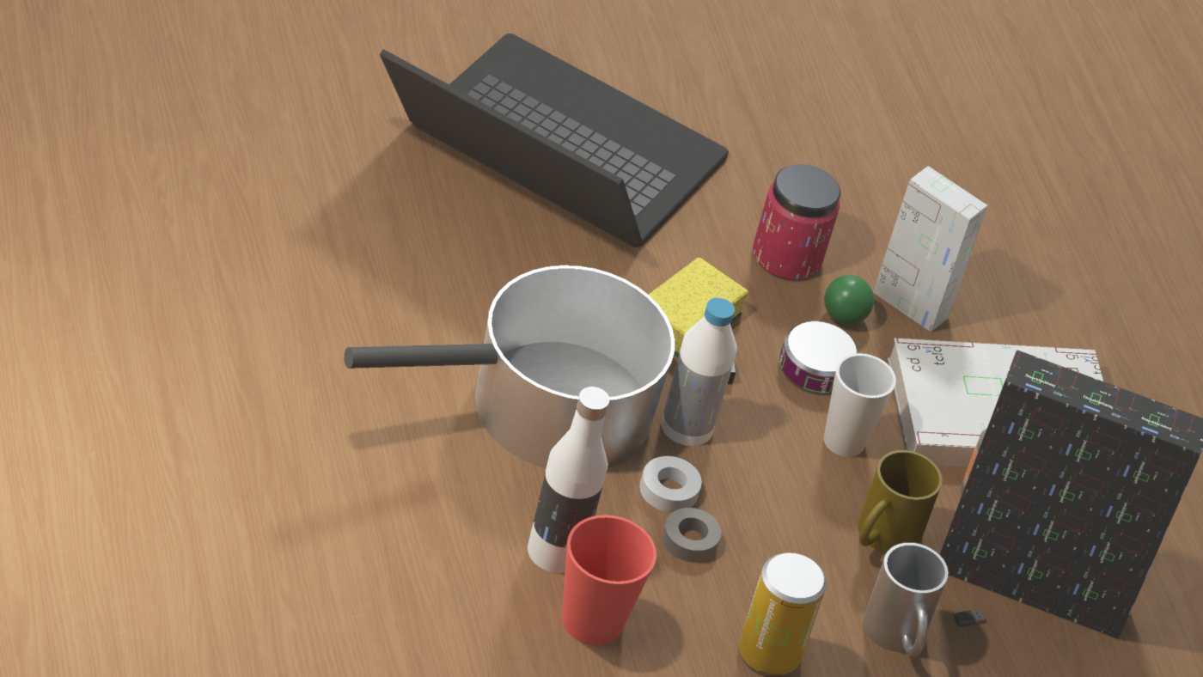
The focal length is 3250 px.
Input: Depth order question: does point column 1053, row 137 come after the bottle seen at column 570, row 483 going away from the camera? True or false?
Output: True
Input: From this vantage point, how far off is the cup seen at column 857, row 402?
Output: 3.47 meters
Input: Where along the depth axis is the ball seen at column 849, row 299, counting from the camera?
Output: 3.65 meters
Input: how far is the cup seen at column 857, row 402 from the ball seen at column 849, row 299 in real life
Output: 0.21 meters
Input: Please determine how far apart point column 95, row 441 and the bottle seen at column 570, row 483 are.
Output: 0.51 meters
Input: If I'm looking through this camera, how far away is point column 982, row 332?
Output: 3.72 meters
Input: Looking at this photo, what's the depth of point column 693, row 328?
Output: 3.43 meters
